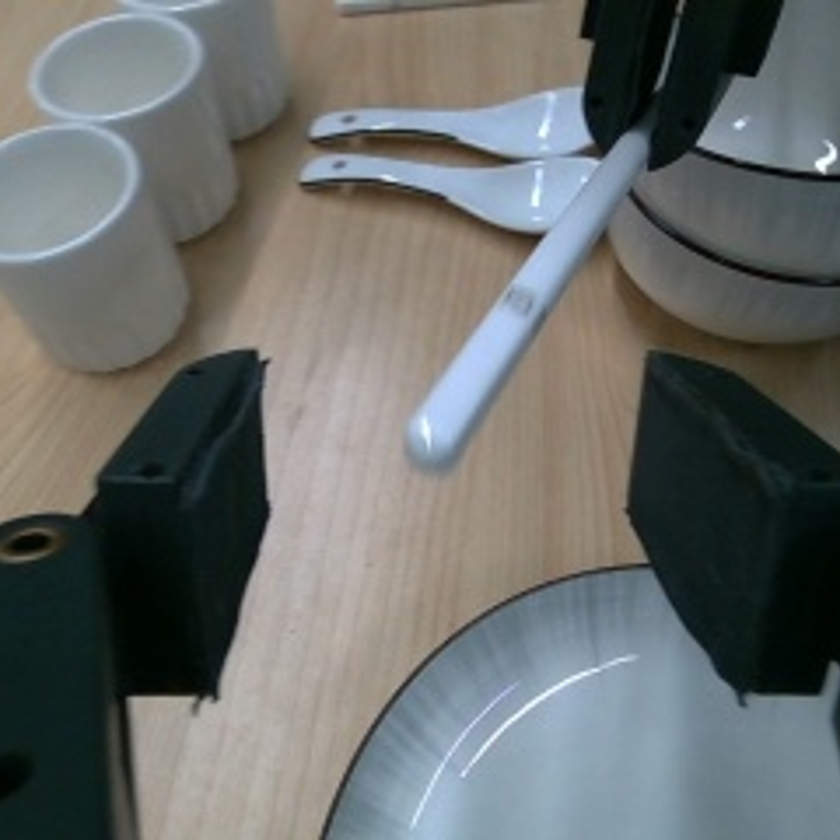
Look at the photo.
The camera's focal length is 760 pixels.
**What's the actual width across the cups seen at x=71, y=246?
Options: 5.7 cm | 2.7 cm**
5.7 cm

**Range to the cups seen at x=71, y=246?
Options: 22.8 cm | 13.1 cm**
22.8 cm

